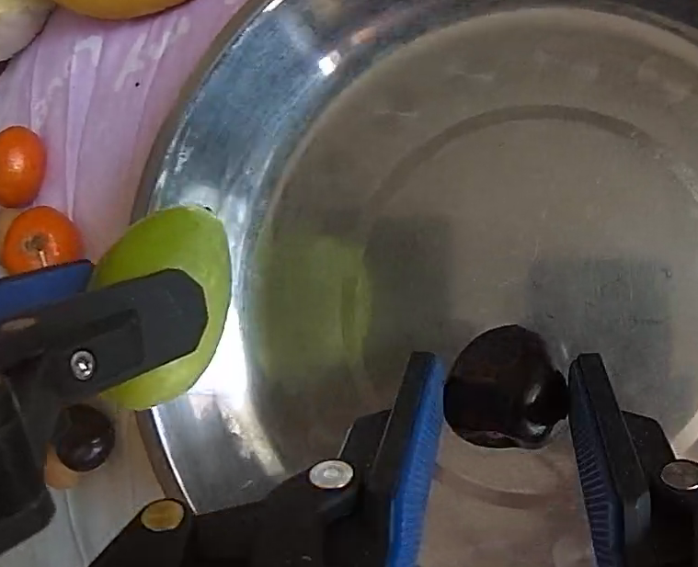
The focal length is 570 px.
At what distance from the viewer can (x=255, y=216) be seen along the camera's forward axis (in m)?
0.182

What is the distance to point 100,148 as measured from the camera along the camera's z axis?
22.8 cm

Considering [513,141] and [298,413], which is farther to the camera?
[298,413]

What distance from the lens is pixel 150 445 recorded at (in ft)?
0.539

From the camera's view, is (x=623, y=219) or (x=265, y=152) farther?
(x=265, y=152)

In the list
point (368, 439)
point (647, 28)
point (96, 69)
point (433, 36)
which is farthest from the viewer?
point (96, 69)

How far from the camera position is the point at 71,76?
24.2 cm

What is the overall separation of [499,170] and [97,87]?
19.0 cm

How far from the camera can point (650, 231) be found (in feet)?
0.442

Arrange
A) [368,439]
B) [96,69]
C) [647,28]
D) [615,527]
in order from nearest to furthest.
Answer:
[615,527] → [368,439] → [647,28] → [96,69]

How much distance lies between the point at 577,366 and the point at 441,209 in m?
0.066

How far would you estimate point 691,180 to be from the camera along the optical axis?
0.424ft

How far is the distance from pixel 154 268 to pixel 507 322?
0.310 ft

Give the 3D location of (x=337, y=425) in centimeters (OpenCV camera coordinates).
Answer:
(-0.5, 4.4, 17.2)

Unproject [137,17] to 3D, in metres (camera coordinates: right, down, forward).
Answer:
(-0.106, -0.116, 0.230)

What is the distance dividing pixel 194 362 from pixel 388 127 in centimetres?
9.0

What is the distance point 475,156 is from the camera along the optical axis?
0.515 feet

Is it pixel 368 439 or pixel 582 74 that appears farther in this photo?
pixel 582 74

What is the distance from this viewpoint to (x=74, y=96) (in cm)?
24.0

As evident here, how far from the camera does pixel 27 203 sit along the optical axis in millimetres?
244

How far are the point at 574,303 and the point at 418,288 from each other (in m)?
0.045

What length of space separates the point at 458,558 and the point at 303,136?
0.455 ft

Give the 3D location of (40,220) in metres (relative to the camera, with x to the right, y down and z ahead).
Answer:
(-0.134, -0.022, 0.215)
